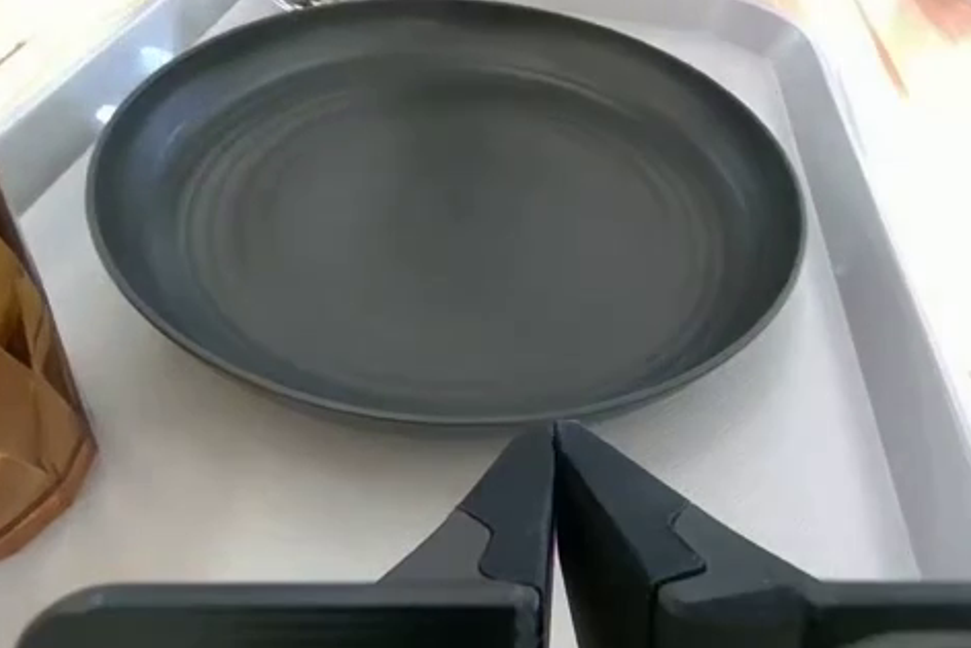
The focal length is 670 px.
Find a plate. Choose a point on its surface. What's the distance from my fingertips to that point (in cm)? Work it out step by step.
Where the fingertips would meet: at (549, 454), depth ~ 11.0 cm
Plate: at (441, 204), depth ~ 26.8 cm
Forward = object depth - fingertip depth = 26.8 - 11.0 = 15.8 cm
Right of the fingertips ~ -2.9 cm
Down from the fingertips ~ -7.2 cm
Total distance = sqrt(forward**2 + right**2 + down**2) = sqrt(15.8**2 + (-2.9)**2 + (-7.2)**2) = 17.6 cm
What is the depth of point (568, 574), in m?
0.094
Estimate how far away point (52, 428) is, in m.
0.164
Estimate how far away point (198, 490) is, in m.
0.187
